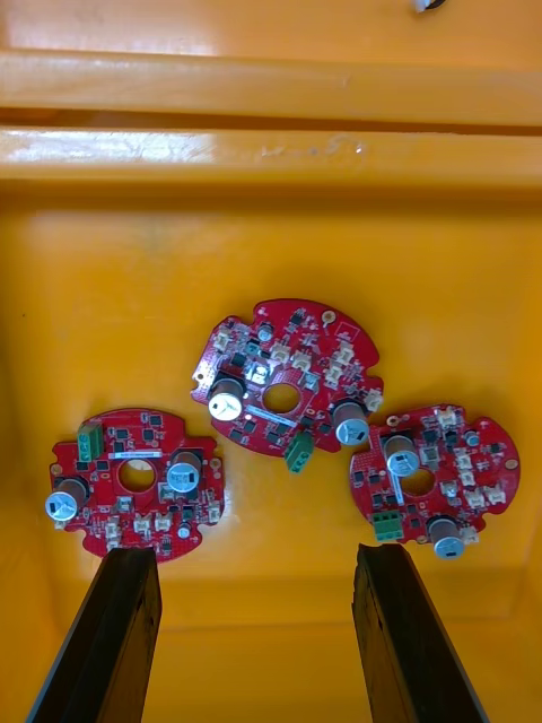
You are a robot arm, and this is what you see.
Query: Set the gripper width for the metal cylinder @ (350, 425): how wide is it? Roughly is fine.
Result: My estimate is 16 mm.
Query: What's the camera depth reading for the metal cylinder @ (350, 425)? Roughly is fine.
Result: Its depth is about 214 mm.
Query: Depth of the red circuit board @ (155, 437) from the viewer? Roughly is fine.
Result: Around 235 mm.
